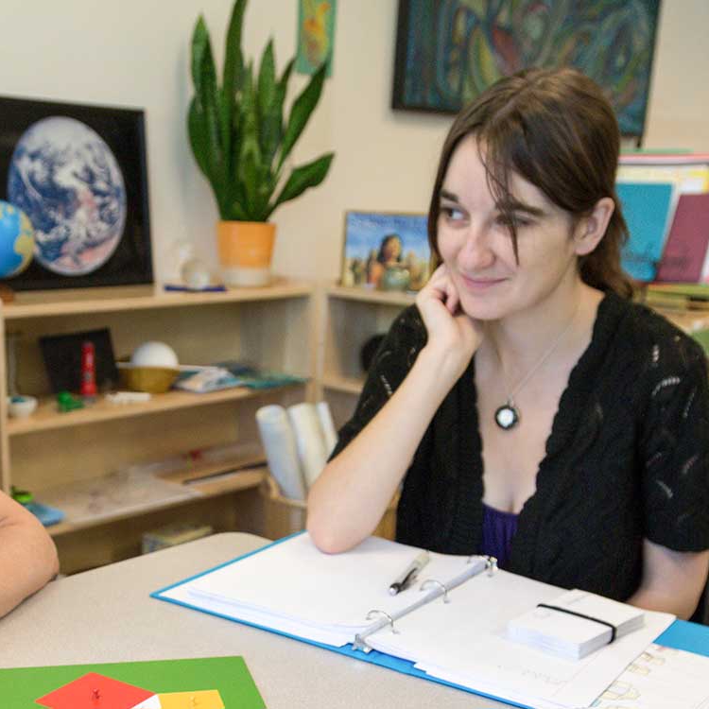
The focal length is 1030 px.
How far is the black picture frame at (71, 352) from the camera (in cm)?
286.7
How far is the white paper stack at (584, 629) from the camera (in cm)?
117.4
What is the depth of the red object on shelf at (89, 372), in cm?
287.7
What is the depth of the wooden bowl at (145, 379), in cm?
294.3
